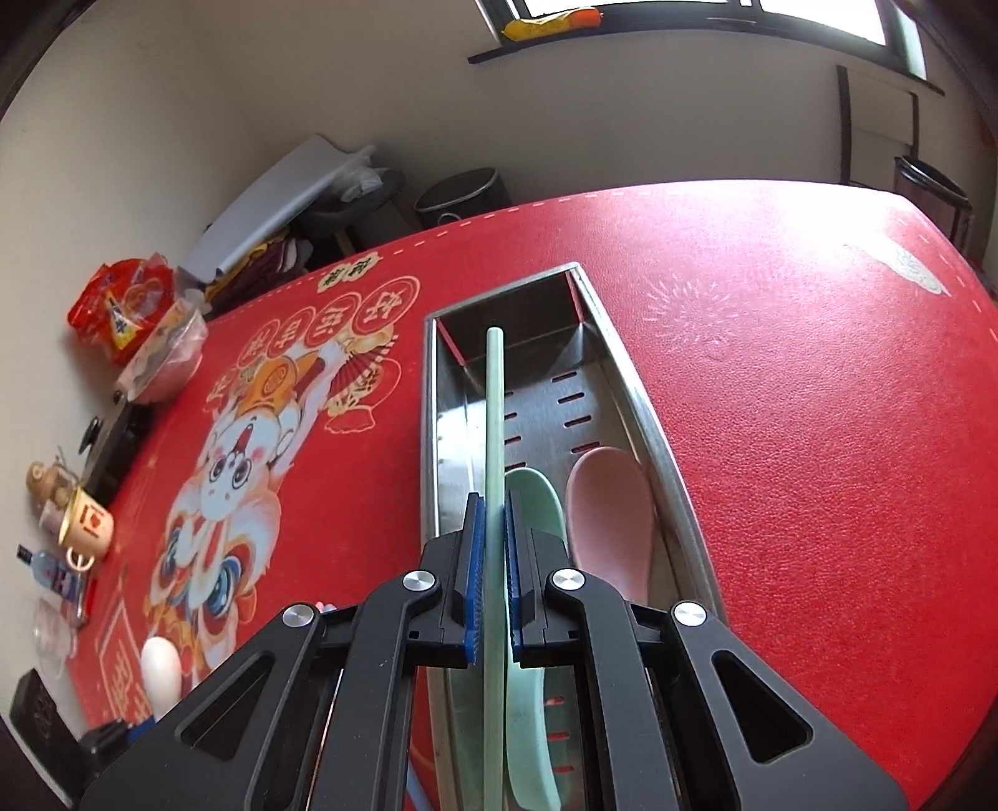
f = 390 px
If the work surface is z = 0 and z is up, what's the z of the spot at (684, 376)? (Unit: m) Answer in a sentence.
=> Relative to the work surface, the height of the spot at (684, 376) is 0.00 m.
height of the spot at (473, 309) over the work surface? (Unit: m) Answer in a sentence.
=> Measured up from the work surface, the spot at (473, 309) is at 0.04 m.
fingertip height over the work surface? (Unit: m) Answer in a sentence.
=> To bring its tips level with the work surface, the hand must descend 0.04 m.
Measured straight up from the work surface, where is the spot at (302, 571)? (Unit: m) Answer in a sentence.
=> Relative to the work surface, the height of the spot at (302, 571) is 0.00 m.
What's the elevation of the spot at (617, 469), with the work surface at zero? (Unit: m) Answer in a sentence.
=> Relative to the work surface, the height of the spot at (617, 469) is 0.02 m.
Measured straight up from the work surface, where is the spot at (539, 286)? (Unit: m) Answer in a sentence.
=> Measured up from the work surface, the spot at (539, 286) is at 0.03 m.
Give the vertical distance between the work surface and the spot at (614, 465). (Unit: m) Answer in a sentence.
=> Measured up from the work surface, the spot at (614, 465) is at 0.02 m.
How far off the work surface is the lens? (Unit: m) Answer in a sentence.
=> The lens's height over the work surface is 0.16 m.
